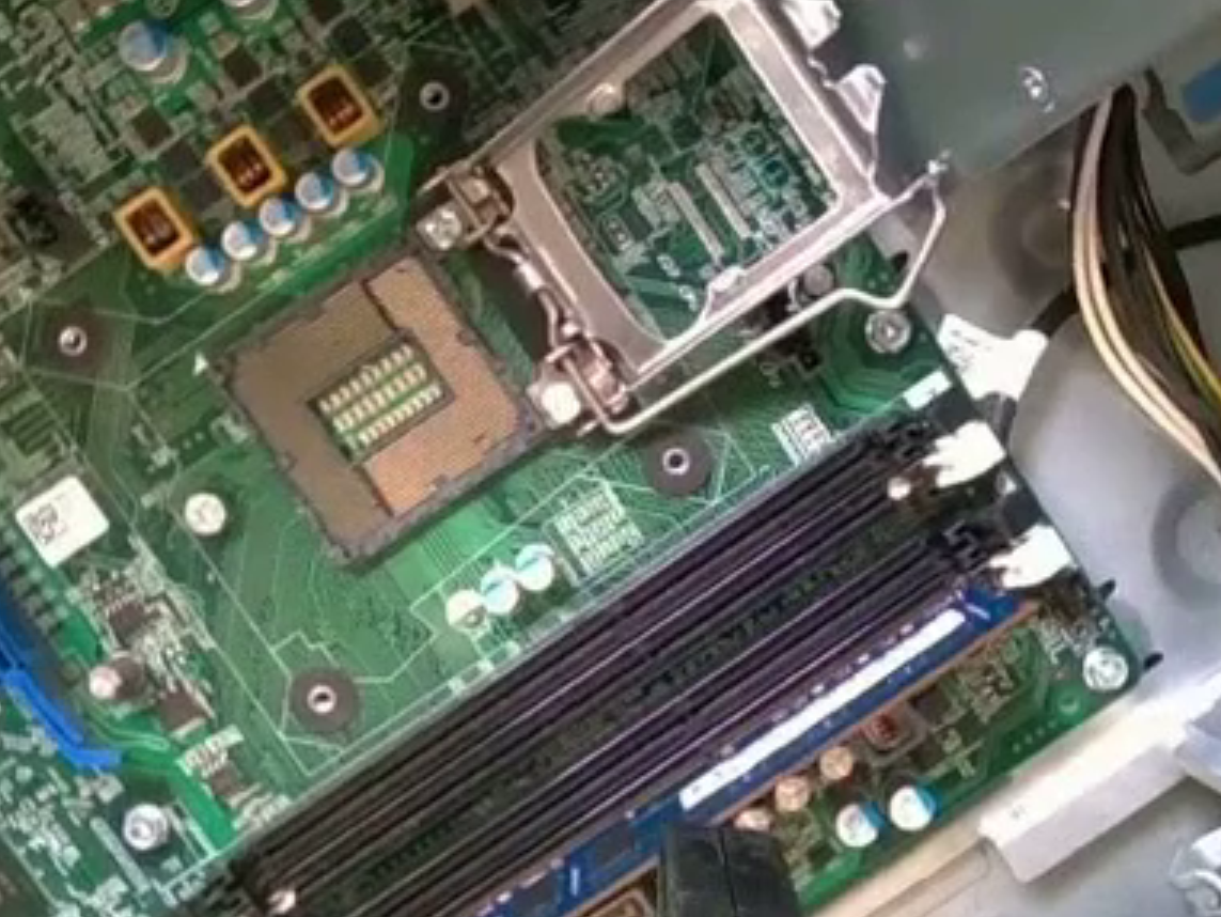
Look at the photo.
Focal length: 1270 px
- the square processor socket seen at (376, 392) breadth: 4 cm
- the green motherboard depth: 21 cm
